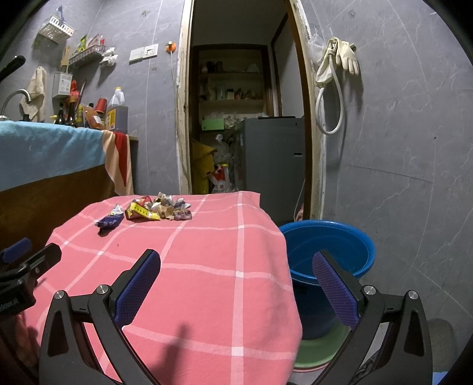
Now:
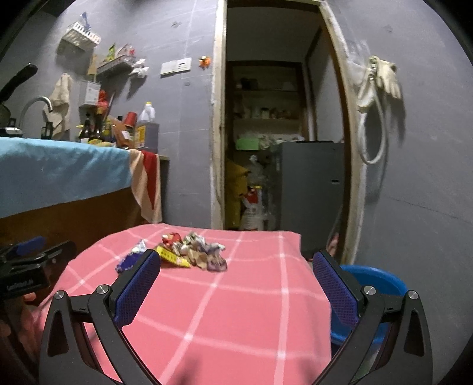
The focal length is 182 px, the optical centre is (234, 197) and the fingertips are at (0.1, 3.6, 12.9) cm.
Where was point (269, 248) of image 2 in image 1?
[230, 202]
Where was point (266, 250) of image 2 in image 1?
[227, 204]
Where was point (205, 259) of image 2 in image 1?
[173, 212]
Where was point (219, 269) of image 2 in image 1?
[185, 217]
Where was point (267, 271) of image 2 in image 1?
[227, 217]
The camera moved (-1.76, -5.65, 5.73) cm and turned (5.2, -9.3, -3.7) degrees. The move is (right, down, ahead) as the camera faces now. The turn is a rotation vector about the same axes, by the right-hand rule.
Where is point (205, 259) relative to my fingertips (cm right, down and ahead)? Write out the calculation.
In image 1: (173, 212)
Lens distortion: too large to triangulate
Estimated depth ≈ 32.3 cm
Right of the camera ≈ -5.4 cm
Down from the camera ≈ 11.6 cm
Offset = (right, down, depth) - fingertips = (-5.4, 11.6, 32.3) - (0.1, 3.6, 12.9) = (-5.5, 8.0, 19.4) cm
Between the fingers? no
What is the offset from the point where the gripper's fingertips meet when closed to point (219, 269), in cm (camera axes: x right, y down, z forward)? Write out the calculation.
In image 1: (185, 217)
Lens distortion: too large to triangulate
Estimated depth ≈ 29.6 cm
Right of the camera ≈ -2.6 cm
Down from the camera ≈ 12.4 cm
Offset = (right, down, depth) - fingertips = (-2.6, 12.4, 29.6) - (0.1, 3.6, 12.9) = (-2.7, 8.8, 16.7) cm
Between the fingers? no
